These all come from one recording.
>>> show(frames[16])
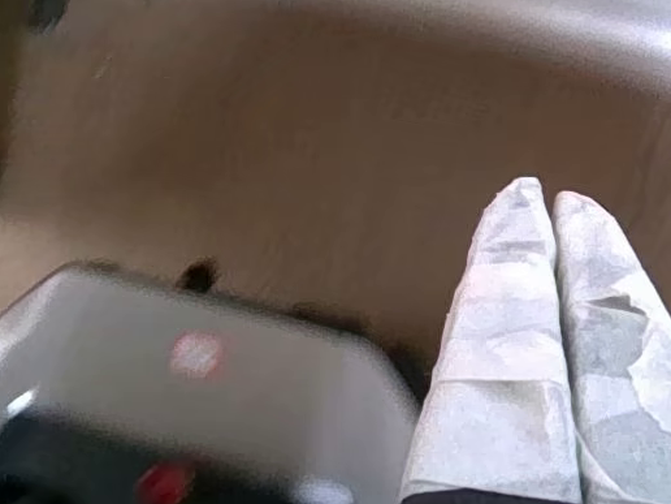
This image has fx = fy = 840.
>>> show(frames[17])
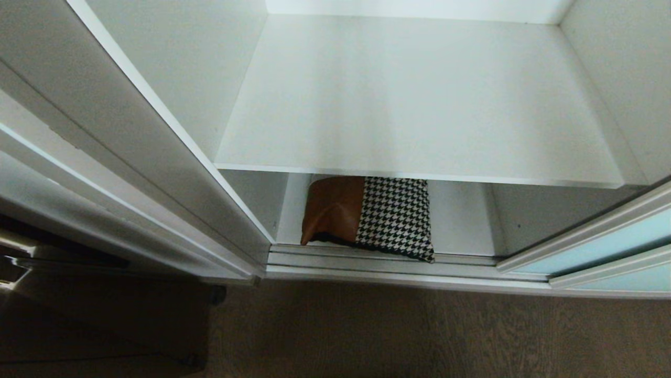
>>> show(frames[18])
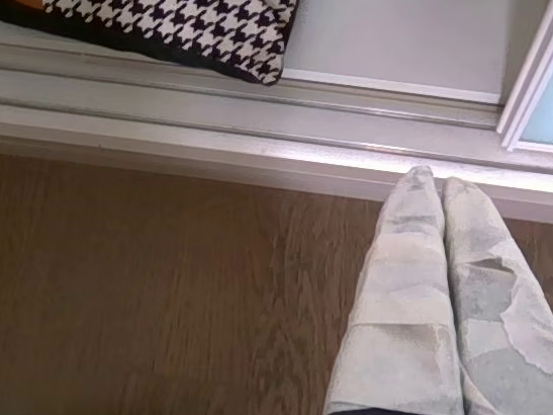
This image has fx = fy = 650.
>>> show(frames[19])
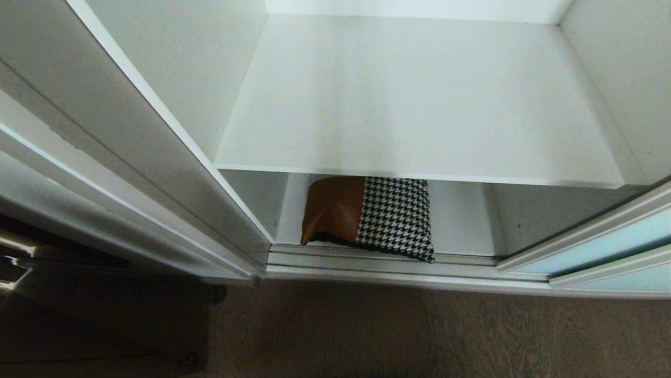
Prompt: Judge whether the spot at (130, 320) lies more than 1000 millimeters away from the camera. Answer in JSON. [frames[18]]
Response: {"result": false}

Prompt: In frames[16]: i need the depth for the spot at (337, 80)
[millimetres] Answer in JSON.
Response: {"result_mm": 832}

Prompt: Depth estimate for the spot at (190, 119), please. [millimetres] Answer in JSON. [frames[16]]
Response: {"result_mm": 893}

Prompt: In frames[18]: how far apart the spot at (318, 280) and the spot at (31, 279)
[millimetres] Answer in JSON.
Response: {"result_mm": 307}

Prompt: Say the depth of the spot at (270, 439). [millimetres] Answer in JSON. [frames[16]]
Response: {"result_mm": 534}

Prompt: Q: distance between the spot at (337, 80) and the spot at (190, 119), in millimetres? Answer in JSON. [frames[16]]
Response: {"result_mm": 163}

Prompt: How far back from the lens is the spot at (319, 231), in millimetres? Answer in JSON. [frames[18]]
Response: {"result_mm": 718}

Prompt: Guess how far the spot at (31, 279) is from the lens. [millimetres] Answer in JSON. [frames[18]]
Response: {"result_mm": 744}

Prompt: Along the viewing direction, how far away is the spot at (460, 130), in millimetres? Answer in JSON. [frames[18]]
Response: {"result_mm": 663}

